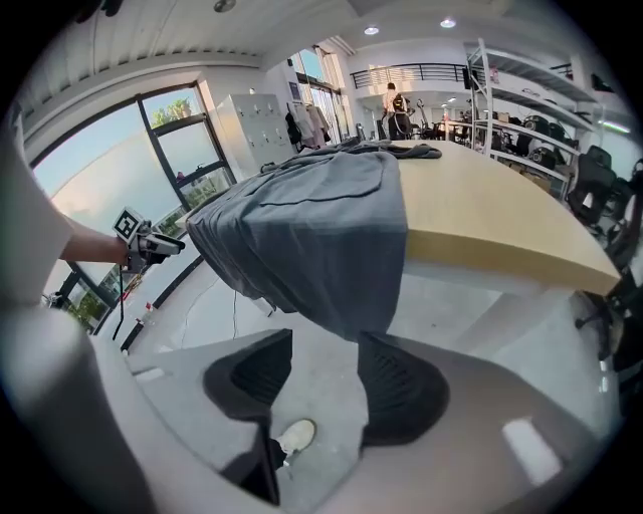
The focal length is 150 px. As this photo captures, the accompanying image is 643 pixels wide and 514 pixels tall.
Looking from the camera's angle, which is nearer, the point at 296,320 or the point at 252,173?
the point at 296,320

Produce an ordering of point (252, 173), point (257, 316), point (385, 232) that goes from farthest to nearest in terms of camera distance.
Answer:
point (252, 173)
point (257, 316)
point (385, 232)

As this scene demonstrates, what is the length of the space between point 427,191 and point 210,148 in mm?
3013

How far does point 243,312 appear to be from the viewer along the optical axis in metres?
1.017

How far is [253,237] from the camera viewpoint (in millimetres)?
163

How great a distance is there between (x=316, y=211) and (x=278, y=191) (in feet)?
0.265

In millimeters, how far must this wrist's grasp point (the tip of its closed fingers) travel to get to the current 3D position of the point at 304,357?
766

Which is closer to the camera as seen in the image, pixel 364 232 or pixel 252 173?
pixel 364 232

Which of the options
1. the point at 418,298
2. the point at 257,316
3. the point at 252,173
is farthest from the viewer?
the point at 252,173

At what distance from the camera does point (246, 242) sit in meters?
0.183

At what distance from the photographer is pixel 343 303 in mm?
164

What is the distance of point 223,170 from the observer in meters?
2.078

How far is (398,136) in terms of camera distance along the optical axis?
262.6cm

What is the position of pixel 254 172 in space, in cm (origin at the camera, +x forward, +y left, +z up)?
(191.9, 101.2, 127.3)

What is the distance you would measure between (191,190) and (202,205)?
7.518 feet

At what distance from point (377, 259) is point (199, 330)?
58.35 inches

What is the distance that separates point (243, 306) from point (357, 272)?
3.889 feet

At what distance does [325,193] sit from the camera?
13.8 cm

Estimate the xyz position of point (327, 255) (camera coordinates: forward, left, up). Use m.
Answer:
(0.137, -0.003, 0.003)

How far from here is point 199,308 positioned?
1.155 metres

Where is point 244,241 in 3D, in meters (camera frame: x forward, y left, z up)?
(0.192, 0.108, 0.024)

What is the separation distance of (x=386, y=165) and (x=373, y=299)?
0.513 feet

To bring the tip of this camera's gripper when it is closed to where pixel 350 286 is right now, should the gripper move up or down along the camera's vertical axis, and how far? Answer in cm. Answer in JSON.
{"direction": "up", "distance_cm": 2.6}

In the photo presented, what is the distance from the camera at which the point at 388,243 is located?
12.0 centimetres

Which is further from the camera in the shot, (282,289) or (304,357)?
(304,357)

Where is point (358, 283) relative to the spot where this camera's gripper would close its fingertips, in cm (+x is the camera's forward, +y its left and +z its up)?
(3.1, -3.9, 3.0)

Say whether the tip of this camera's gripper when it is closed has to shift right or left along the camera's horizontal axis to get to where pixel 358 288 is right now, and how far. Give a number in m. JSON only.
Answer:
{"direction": "right", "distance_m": 0.039}
